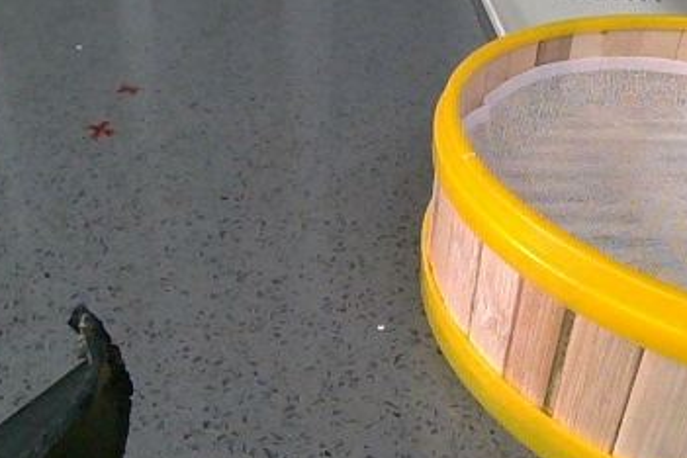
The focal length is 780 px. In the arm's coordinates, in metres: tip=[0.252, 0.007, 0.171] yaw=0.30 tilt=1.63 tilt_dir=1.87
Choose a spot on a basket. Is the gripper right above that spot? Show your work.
Basket: pixel (574, 339)
Where the gripper would land: below the picture
Gap right in the picture: about 0.041 m
Gap up in the picture: about 0.075 m
Picture right, in the arm's axes = (cos(yaw), sin(yaw)) = (cos(0.30), sin(0.30)) = (0.955, 0.296)
Picture up, in the arm's axes = (-sin(yaw), cos(yaw)) = (-0.296, 0.955)
Move = gap right * picture right + gap up * picture up = 0.041 * (0.955, 0.296) + 0.075 * (-0.296, 0.955) = (0.017, 0.084) m
New position = tip + move = (0.252, 0.007) + (0.017, 0.084) = (0.269, 0.091) m
Length of the move = sqrt(0.017^2 + 0.084^2) = 0.086 m
Lined up (within 0.02 m)? 0.086 >= 0.02, so no
